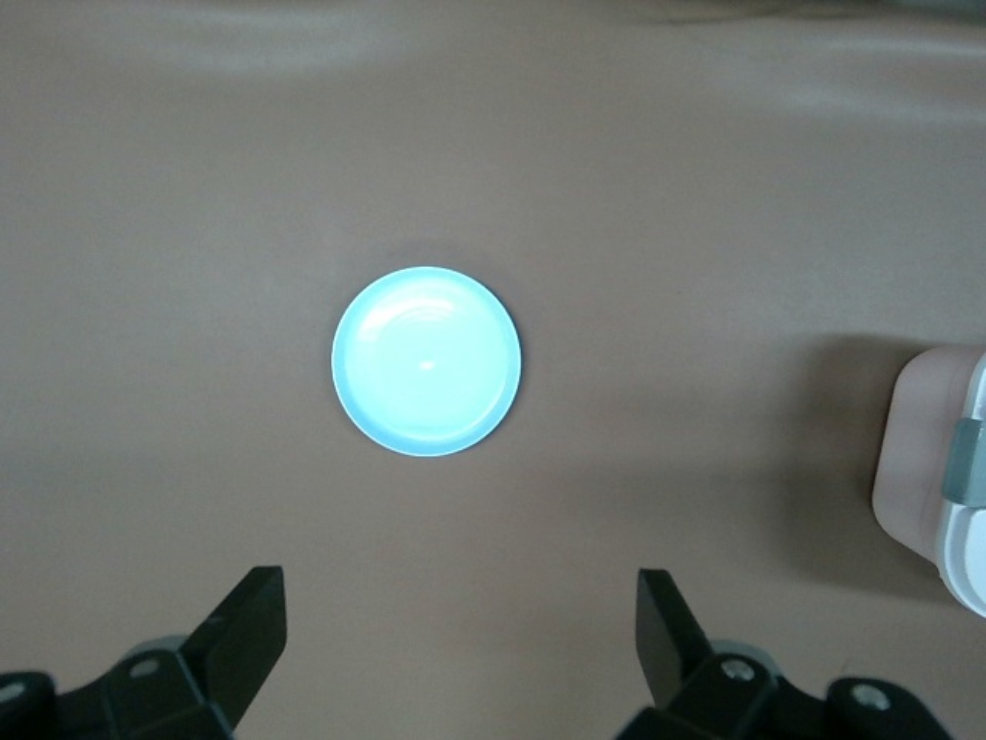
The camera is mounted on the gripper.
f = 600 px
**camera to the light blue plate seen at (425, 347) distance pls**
23.4 in

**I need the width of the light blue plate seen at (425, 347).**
7.3 in

